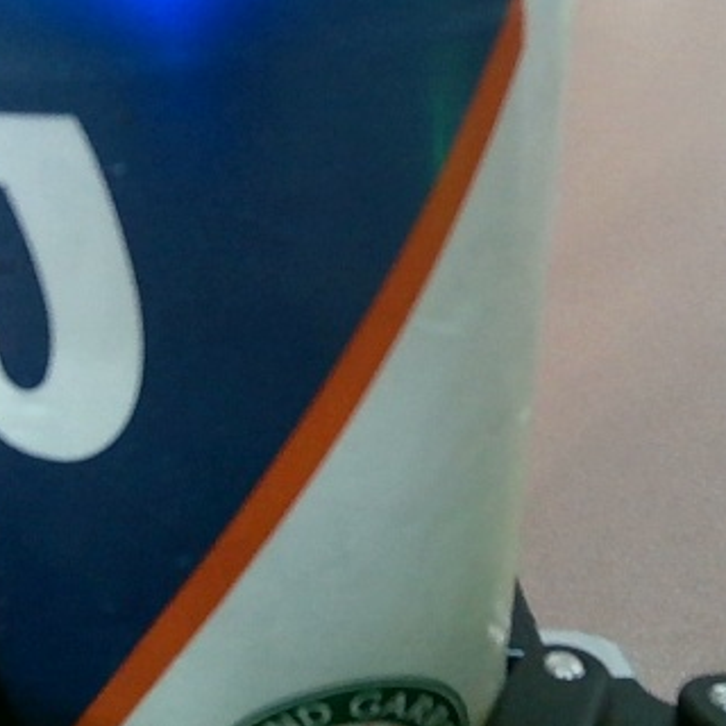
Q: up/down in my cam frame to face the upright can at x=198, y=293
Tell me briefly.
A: Up, toward the upright can at x=198, y=293.
